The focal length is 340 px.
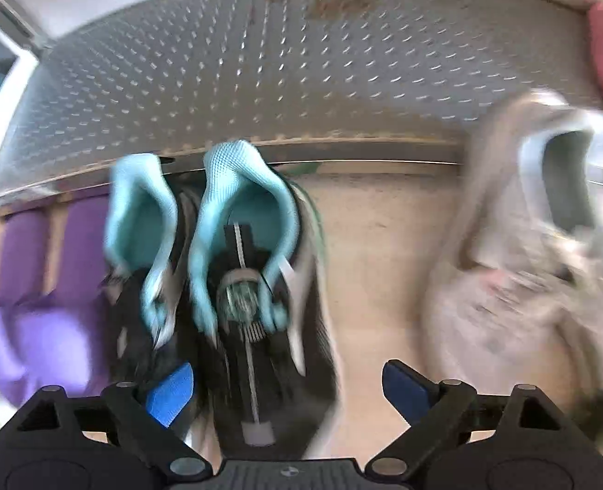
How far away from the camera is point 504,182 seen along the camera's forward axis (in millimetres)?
201

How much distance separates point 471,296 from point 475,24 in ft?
1.02

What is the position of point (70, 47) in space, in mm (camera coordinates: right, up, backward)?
(-357, 326, -386)

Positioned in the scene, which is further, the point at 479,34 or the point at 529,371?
the point at 479,34

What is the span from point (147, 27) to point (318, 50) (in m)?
0.24

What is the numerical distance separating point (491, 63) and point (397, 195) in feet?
0.60

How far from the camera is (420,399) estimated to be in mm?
92

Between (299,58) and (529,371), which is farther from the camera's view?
(299,58)

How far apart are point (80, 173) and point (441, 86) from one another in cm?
36.8

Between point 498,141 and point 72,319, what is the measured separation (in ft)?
1.21

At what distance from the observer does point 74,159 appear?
306 millimetres

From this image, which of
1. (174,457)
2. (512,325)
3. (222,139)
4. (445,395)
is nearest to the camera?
(174,457)

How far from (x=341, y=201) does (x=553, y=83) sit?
276 mm

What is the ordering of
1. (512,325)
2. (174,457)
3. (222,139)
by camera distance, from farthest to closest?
(222,139), (512,325), (174,457)

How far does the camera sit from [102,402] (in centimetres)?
7.0

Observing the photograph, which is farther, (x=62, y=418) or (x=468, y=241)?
(x=468, y=241)

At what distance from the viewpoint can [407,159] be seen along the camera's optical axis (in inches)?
11.17

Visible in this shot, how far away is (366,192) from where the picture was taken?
30.5 centimetres

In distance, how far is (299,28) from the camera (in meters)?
0.31

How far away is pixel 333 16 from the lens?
31.4 centimetres

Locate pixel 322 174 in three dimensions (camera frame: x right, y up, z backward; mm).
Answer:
(19, 66, -315)

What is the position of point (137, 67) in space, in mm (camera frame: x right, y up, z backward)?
(-188, 214, -332)

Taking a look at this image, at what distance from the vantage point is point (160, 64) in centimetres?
32.6
